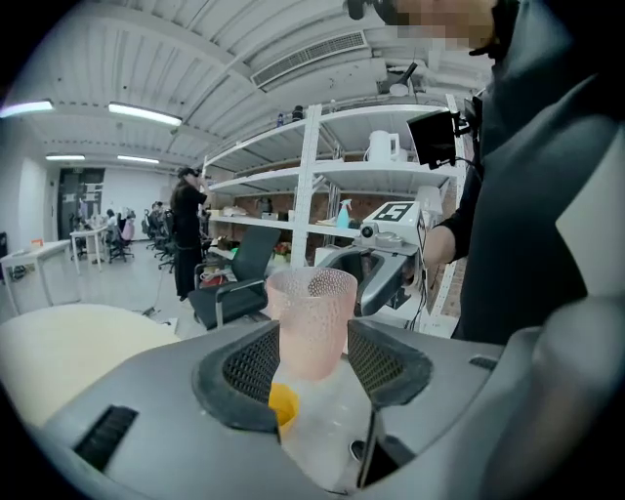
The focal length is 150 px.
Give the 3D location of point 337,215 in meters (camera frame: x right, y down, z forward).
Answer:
(0.268, -0.369, 1.565)

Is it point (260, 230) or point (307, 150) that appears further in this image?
point (260, 230)

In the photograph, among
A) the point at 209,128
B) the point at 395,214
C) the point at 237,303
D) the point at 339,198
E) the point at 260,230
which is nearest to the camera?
the point at 395,214

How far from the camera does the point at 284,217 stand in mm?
1263

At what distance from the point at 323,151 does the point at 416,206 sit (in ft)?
5.563

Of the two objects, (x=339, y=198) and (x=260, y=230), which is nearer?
(x=260, y=230)

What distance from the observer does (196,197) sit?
49.98 inches

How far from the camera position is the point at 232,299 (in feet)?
3.304

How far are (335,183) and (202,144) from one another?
13.262ft

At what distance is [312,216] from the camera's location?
1798 millimetres

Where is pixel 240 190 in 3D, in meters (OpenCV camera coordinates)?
(-1.076, -0.874, 1.996)

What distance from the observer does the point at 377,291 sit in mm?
132

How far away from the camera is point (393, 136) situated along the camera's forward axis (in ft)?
2.517

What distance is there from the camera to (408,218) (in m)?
0.179

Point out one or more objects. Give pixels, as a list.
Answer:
- cup (312, 323)
- orange bin (280, 404)

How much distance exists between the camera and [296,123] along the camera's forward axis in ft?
3.318

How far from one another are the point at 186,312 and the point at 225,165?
221.8 centimetres

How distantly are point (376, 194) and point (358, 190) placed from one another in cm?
18.5
